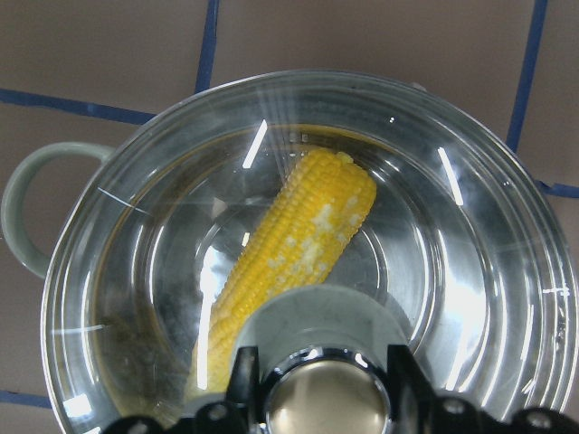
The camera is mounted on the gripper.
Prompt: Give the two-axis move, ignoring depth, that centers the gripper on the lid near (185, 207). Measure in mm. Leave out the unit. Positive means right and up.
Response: [-81, 51]

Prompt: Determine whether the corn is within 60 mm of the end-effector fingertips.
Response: No.

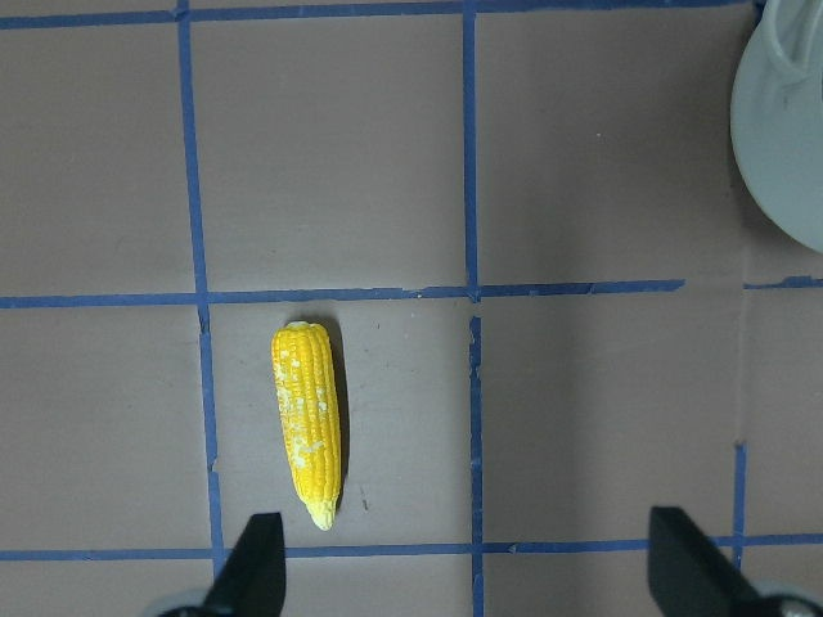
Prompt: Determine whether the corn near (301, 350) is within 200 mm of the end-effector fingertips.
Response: No.

